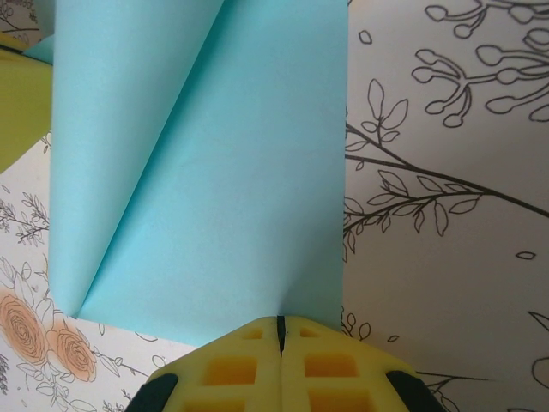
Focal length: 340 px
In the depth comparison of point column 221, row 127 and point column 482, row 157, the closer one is point column 482, row 157.
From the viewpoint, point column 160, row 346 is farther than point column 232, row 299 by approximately 0.9 in.
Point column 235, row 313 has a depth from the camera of 3.9 in.
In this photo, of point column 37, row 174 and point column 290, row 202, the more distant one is point column 37, row 174.
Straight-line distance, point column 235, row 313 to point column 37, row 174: 3.8 in.
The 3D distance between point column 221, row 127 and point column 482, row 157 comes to 2.3 in.
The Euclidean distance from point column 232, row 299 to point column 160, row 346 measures 1.7 in.
